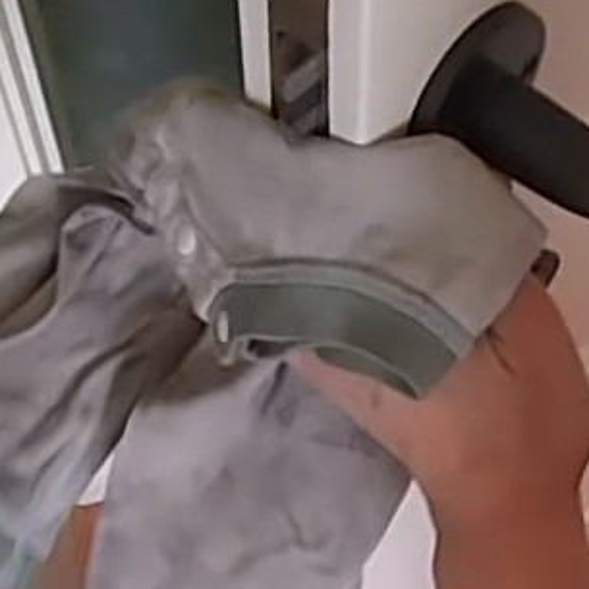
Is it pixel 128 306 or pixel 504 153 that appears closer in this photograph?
pixel 504 153

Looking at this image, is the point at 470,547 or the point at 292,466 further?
the point at 292,466

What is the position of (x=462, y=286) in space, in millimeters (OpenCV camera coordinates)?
(43, -2, 298)

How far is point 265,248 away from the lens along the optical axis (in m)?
0.325

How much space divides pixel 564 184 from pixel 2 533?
21.2 cm

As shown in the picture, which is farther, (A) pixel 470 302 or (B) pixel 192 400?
(B) pixel 192 400

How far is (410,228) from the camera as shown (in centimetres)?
30.4

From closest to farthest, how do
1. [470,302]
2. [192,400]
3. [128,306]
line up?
[470,302]
[192,400]
[128,306]

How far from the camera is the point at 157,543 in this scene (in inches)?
15.74

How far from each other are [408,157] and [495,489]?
3.76 inches

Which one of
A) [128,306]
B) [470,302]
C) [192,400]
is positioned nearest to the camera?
[470,302]

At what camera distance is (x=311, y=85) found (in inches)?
11.66

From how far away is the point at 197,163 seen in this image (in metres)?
0.337

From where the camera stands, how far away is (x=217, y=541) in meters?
0.403

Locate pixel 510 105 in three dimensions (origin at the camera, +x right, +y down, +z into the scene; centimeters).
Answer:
(5.8, -5.1, 31.9)

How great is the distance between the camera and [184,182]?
0.343 m

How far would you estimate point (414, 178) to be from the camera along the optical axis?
30.2 cm

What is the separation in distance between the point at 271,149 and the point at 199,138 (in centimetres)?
3.0

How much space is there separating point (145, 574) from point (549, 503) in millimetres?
148

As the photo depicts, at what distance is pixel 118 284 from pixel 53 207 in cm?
3.7

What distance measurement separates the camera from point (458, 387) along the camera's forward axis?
317 mm

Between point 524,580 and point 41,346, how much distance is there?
0.189 meters

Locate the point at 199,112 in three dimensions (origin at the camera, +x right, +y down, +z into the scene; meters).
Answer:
(-0.027, -0.052, 0.337)
